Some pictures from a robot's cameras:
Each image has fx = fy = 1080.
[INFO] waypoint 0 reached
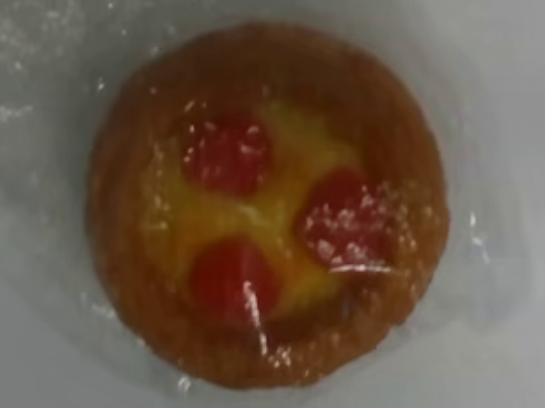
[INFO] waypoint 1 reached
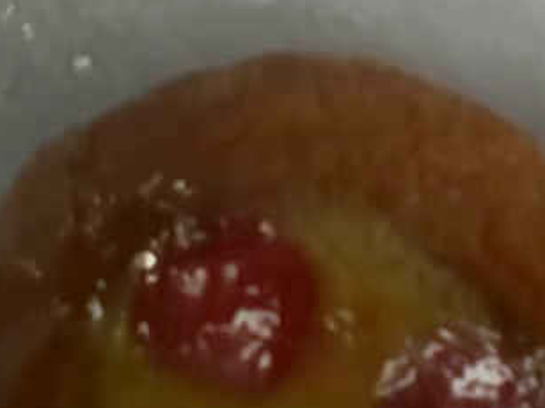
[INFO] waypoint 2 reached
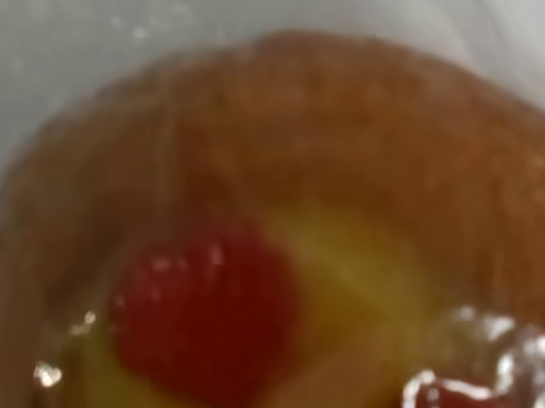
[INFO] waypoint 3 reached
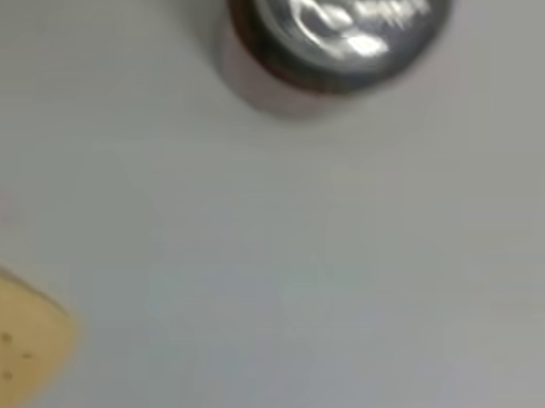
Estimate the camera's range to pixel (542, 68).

41.0 centimetres.

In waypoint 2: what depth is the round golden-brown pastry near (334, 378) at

9.9 centimetres.

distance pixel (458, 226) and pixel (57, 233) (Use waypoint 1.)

4.0 centimetres.

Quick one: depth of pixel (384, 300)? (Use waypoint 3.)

40.3 centimetres.

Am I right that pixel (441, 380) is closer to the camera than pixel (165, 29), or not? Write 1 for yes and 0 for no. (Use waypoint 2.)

1

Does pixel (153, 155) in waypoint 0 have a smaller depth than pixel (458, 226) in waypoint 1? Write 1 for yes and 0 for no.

0

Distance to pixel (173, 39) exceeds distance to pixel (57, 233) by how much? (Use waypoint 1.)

2.6 centimetres.

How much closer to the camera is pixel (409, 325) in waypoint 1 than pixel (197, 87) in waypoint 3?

29.0 centimetres.

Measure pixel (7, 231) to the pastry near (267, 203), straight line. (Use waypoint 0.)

6.7 centimetres.

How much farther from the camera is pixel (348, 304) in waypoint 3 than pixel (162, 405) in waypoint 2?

30.4 centimetres.

